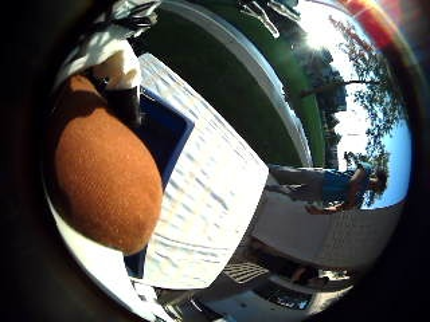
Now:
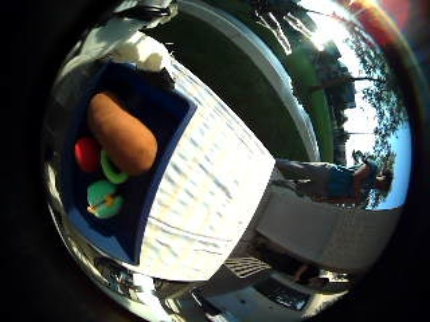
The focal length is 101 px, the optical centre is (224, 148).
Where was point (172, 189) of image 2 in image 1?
[170, 204]
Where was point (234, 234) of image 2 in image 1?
[231, 243]
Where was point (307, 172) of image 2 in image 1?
[300, 177]
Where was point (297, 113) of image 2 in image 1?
[288, 118]
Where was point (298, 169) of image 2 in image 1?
[292, 174]
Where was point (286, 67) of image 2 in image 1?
[278, 73]
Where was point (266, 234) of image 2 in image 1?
[262, 239]
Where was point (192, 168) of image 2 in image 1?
[189, 182]
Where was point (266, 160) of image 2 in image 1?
[261, 169]
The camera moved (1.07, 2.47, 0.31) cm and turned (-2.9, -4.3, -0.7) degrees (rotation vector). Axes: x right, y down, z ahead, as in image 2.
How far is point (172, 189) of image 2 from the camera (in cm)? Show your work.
Match in image 1: (170, 204)
Lens distortion: too large to triangulate
Depth by eye ≈ 23.1 cm
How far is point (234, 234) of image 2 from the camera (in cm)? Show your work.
Match in image 1: (231, 243)
Lens distortion: too large to triangulate
Depth by eye ≈ 33.0 cm
